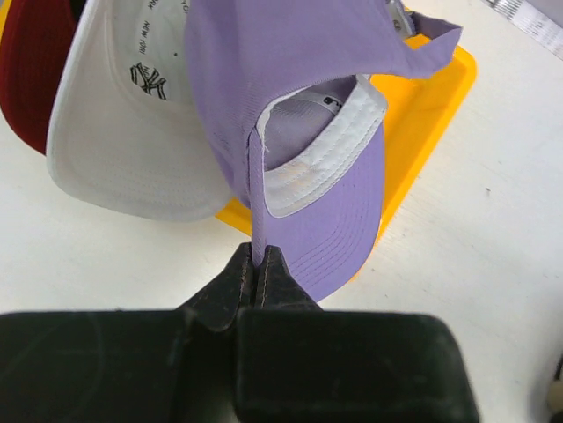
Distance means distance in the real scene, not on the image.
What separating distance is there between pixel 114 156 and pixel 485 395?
520 mm

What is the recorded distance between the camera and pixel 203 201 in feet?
0.969

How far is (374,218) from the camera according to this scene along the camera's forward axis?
25.6 cm

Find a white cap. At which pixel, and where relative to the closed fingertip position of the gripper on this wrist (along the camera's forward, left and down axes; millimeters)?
(124, 132), offset (106, 107, -78)

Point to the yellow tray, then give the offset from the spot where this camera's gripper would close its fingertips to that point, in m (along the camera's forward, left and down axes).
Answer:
(431,106), offset (0.194, -0.162, -0.126)

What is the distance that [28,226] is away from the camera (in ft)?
1.161

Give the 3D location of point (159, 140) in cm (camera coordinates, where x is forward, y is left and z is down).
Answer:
(27.8, 9.3, -6.0)

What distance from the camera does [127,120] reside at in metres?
0.257

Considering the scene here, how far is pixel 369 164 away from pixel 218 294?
0.187 meters

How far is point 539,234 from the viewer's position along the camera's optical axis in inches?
16.64

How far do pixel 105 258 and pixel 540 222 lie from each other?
513 mm

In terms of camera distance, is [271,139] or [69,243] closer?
[271,139]

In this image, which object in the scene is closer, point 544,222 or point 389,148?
point 389,148

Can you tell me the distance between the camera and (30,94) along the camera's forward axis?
195 millimetres

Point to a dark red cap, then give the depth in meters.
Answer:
[31, 79], 0.193 meters

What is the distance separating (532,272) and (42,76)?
21.13 inches

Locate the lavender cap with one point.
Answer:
(290, 88)

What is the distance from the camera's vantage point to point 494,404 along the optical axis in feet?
1.478

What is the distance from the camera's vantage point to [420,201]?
15.71 inches

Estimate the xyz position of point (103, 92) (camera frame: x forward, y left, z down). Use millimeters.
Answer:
(233, 117, -83)

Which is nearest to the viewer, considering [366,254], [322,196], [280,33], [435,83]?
[280,33]
